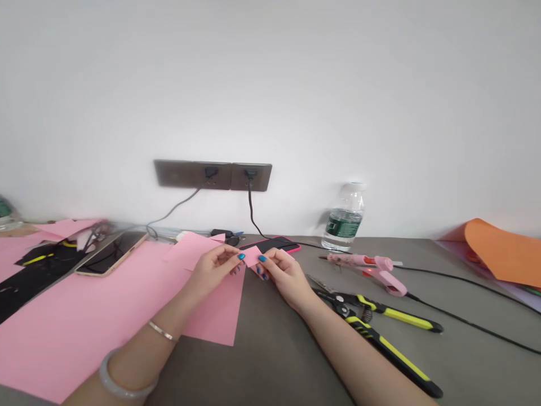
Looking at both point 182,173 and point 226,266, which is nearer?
point 226,266

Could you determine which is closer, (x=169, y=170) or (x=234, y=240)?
(x=169, y=170)

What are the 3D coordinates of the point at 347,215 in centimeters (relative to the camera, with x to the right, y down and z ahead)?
(16.3, 3.6, 45.2)

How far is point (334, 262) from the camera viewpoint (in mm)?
410

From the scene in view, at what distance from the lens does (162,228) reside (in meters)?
0.45

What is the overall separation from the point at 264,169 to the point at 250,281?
303mm

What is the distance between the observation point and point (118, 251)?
40.2 cm

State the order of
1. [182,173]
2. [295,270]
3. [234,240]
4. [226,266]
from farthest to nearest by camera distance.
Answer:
1. [234,240]
2. [182,173]
3. [295,270]
4. [226,266]

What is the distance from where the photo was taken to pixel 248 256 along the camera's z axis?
0.32m

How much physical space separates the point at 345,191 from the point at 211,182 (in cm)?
29.9

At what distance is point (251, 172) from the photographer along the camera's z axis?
36.2 cm

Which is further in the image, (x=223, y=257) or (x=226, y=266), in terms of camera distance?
(x=223, y=257)

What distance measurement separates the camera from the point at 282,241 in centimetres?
46.5

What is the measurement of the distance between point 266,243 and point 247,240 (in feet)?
0.17

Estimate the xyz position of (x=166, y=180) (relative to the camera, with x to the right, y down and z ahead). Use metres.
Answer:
(-0.232, -0.067, 0.351)

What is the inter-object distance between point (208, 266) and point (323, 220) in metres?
0.33

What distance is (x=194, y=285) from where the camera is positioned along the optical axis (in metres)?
0.25

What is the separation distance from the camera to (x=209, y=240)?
1.351 feet

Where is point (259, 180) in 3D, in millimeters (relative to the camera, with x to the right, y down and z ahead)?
(-27, -65, 395)

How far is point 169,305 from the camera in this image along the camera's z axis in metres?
0.22

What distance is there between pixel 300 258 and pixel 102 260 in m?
0.48

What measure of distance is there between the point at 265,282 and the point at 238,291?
0.189ft

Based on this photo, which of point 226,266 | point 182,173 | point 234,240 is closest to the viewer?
point 226,266
